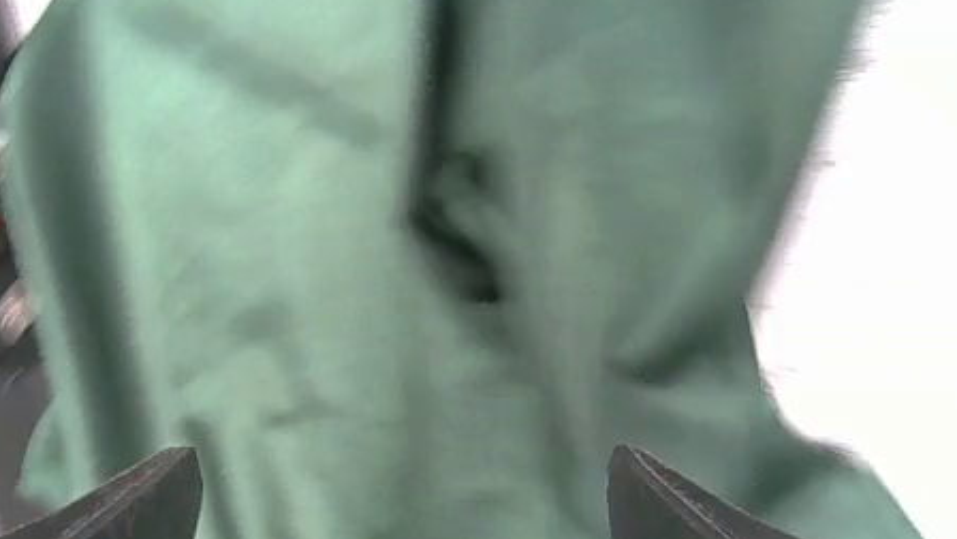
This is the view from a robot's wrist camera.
the cloth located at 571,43 distance along gripper axis (cm): 13.7
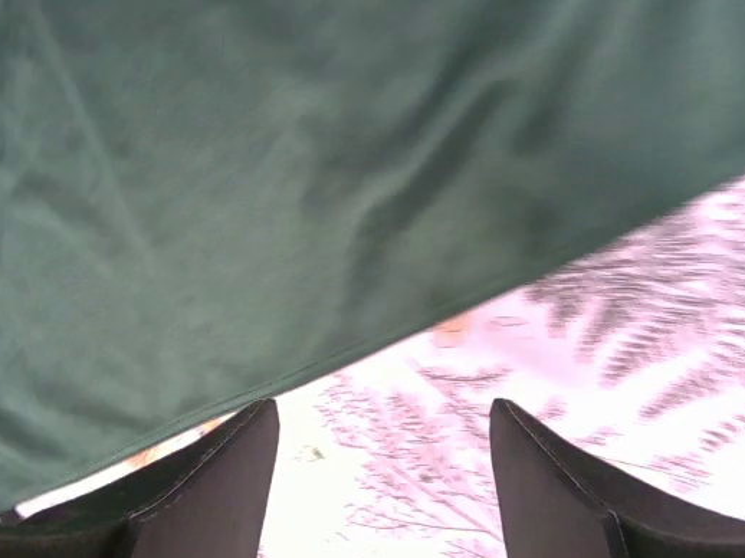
the cloth located at 206,196 distance along gripper axis (cm): 12.6
